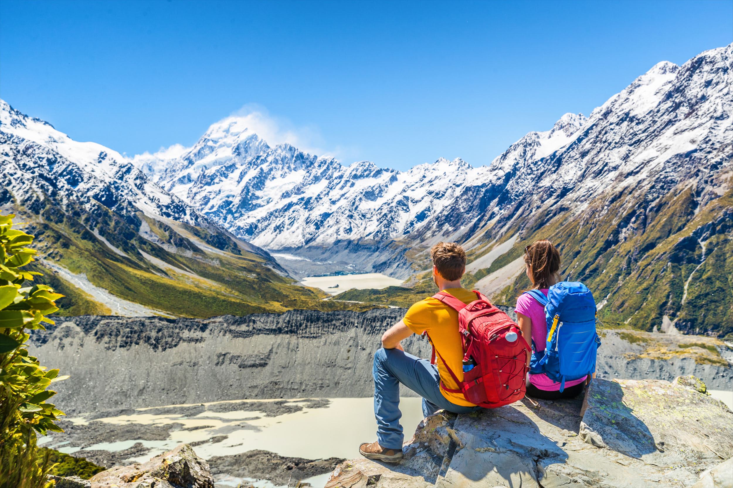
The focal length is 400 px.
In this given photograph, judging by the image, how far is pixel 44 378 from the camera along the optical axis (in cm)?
493

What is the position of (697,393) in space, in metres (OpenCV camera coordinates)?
(6.58, 2.98, 7.91)

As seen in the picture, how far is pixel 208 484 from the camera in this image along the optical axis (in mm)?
11578

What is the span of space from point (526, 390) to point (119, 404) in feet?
240

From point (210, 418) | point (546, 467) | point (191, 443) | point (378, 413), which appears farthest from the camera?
point (210, 418)

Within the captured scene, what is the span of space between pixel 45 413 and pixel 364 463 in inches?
195

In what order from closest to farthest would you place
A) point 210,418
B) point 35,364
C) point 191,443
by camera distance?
point 35,364
point 191,443
point 210,418

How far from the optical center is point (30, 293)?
3998 millimetres

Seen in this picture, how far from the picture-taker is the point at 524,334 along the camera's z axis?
7.43 metres

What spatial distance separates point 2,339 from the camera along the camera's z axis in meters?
3.39

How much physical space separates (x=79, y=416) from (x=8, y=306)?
73.5m

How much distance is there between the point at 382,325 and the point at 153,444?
39.4 metres

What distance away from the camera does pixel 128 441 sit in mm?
49719

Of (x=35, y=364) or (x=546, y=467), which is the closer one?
(x=35, y=364)

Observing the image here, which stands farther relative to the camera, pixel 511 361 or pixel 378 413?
pixel 378 413

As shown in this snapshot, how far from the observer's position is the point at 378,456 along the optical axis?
7.04 metres

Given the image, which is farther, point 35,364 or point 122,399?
point 122,399

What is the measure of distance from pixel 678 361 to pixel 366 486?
9252cm

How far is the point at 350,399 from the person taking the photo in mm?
65000

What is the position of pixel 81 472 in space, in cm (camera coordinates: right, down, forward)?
(-1932, 1545, 2697)

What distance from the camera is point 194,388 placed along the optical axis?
66.1 metres

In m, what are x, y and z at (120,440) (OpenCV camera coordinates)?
(-30.75, 24.63, 49.78)

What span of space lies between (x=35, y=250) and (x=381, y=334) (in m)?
70.4
